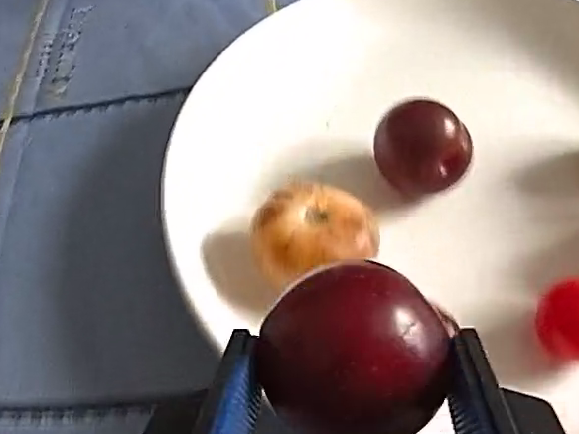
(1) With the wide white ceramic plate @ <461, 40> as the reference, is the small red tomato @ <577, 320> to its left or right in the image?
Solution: right
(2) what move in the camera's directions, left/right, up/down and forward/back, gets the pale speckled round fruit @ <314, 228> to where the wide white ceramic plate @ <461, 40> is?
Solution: right 7.0 centimetres, up 9.3 centimetres, forward 10.4 centimetres
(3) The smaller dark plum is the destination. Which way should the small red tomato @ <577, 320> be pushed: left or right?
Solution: left
